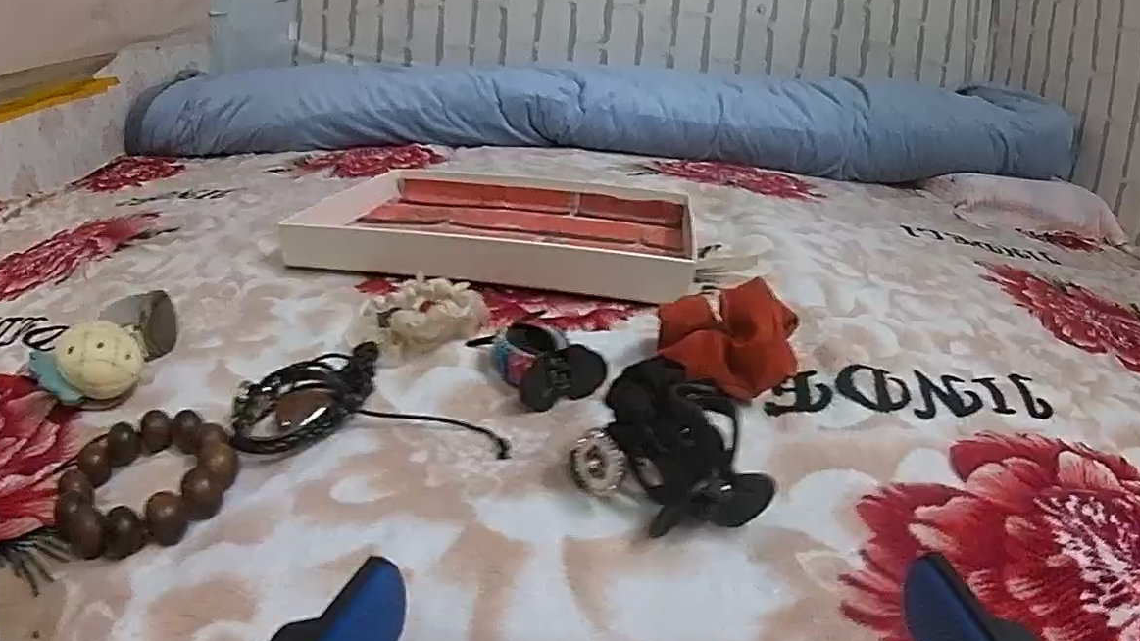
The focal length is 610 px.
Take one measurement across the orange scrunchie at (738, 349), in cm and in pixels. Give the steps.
Physical size ≈ 5.1 cm
Edge pixels: (720, 308), (744, 400)
Size in pixels = √((744 − 720)² + (400 − 308)²) = 95 px
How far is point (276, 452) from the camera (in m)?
0.224
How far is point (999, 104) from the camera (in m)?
1.033
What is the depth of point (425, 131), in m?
0.950
